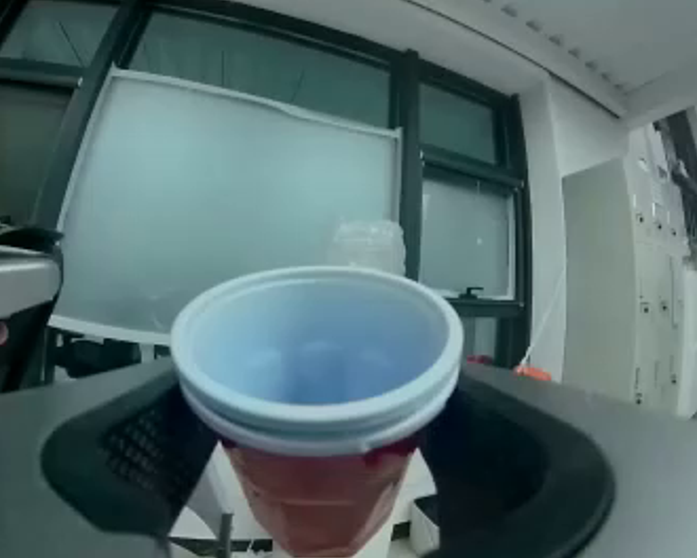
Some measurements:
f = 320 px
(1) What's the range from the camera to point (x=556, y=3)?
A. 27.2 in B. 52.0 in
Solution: B. 52.0 in
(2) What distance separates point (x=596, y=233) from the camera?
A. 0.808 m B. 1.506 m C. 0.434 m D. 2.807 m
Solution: B. 1.506 m
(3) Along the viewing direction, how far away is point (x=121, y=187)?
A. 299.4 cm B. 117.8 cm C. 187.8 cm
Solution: B. 117.8 cm
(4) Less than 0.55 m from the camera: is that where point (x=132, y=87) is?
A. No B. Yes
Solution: A. No
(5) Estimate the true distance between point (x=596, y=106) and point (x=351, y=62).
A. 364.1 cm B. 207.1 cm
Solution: B. 207.1 cm
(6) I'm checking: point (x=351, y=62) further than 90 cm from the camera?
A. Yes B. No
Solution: A. Yes
